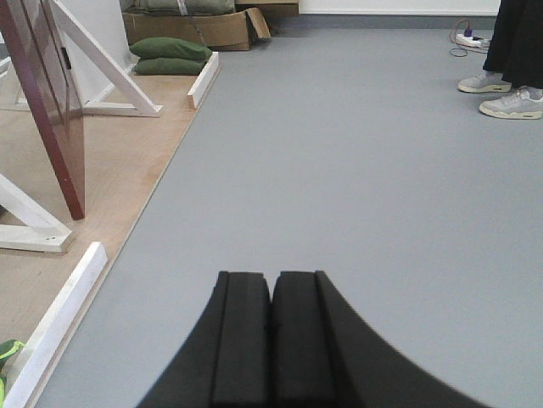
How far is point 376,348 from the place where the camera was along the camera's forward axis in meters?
0.102

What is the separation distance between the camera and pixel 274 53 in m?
2.903

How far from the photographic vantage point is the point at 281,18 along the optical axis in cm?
332.3

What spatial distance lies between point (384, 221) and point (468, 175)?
18.90 inches

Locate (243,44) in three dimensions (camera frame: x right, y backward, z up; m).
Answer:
(-0.189, -2.915, 1.006)

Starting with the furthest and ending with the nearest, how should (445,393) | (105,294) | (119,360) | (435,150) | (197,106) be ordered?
(197,106)
(435,150)
(105,294)
(119,360)
(445,393)

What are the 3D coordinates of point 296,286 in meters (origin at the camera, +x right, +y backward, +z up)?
(0.008, -0.134, -0.030)

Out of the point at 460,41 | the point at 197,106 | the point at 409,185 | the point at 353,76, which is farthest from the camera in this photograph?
the point at 460,41

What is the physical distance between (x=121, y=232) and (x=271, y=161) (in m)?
0.684

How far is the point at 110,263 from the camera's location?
51.71 inches

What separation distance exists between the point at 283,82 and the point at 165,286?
5.236ft

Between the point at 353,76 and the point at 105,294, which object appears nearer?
the point at 105,294

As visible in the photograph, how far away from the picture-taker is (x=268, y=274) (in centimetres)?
124.9

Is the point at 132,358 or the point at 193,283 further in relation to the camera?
the point at 193,283

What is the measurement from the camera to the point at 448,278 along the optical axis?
49.78 inches

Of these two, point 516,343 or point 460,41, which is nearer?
point 516,343

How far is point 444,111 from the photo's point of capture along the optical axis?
2148 mm

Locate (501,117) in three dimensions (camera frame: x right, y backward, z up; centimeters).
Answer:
(113.3, -208.2, 35.6)

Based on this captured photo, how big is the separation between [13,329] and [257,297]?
1.254 meters

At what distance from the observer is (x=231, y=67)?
269.3 centimetres

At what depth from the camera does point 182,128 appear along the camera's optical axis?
2.017 meters

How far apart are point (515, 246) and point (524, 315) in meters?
0.287

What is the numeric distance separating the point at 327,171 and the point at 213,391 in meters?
1.660
